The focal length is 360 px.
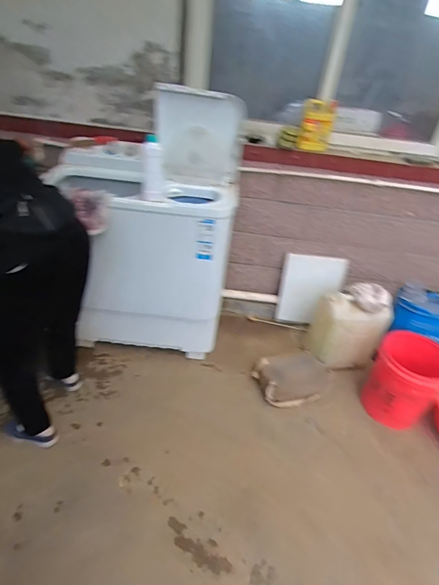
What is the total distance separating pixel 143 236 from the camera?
5.324 feet

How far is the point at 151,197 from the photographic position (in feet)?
5.022

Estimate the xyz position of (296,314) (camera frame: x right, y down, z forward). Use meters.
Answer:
(0.479, 0.140, 2.249)

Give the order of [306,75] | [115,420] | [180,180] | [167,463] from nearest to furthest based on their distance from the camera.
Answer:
[167,463], [115,420], [180,180], [306,75]

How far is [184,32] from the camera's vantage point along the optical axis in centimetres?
166.0

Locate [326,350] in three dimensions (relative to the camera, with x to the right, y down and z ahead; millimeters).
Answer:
(538, 291, 1802)

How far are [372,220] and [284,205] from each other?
1.685 feet

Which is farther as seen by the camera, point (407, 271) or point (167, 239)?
point (407, 271)

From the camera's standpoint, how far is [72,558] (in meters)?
1.205

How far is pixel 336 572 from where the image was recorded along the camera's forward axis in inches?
49.16

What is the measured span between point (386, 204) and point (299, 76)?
874mm

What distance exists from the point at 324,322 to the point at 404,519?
2.846ft

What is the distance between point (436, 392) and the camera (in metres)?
1.584

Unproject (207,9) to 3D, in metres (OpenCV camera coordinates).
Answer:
(-0.059, -1.336, 1.692)

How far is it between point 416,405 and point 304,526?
728 mm

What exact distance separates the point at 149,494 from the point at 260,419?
0.600 metres

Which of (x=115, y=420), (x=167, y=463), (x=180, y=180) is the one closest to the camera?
(x=167, y=463)

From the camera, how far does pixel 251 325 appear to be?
7.574 ft

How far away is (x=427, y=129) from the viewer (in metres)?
2.037

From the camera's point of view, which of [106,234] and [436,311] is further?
[436,311]

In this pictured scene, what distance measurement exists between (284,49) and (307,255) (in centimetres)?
110.4

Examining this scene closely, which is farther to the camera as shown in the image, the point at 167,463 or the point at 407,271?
the point at 407,271

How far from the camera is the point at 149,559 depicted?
1211 millimetres
